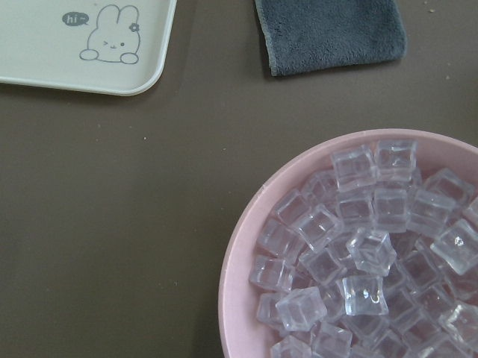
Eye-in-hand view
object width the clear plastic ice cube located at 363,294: 24 millimetres
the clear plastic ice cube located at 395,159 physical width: 24 millimetres
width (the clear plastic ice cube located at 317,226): 25 millimetres
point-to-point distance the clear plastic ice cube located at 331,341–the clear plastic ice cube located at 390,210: 95 millimetres
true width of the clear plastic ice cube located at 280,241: 30 millimetres
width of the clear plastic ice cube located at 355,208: 23 millimetres
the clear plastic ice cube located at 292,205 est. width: 22 millimetres
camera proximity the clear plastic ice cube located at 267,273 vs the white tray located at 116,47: The clear plastic ice cube
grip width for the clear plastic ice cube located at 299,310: 29 millimetres
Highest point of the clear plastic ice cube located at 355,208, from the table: 70 millimetres
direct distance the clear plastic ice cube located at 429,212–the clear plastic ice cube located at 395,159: 41 millimetres
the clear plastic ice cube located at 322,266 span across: 25 millimetres
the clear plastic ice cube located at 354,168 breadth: 25 millimetres
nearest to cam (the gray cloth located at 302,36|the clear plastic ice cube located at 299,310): The clear plastic ice cube
